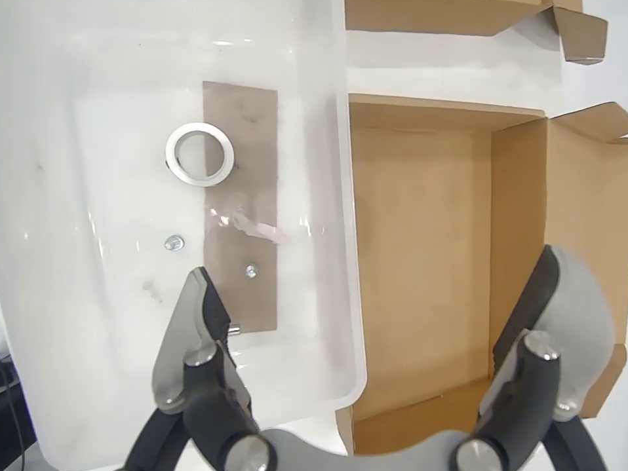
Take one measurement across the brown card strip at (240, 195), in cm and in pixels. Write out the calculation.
True size ≈ 21.1 cm
Opposite edges: (240, 86), (240, 326)
Size in the image = 326 − 86 = 240 px
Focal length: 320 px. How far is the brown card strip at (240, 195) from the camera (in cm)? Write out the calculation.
Distance from the camera = focal length × true size / size in the image = 320 × 21.1 / 240 = 28.1 cm
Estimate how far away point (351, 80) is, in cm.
29.5
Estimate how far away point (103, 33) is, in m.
0.216
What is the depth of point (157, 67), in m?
0.236
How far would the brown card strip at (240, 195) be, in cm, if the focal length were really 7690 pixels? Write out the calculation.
Distance from the camera = focal length × true size / size in the image = 7690 × 21.1 / 240 = 676.1 cm
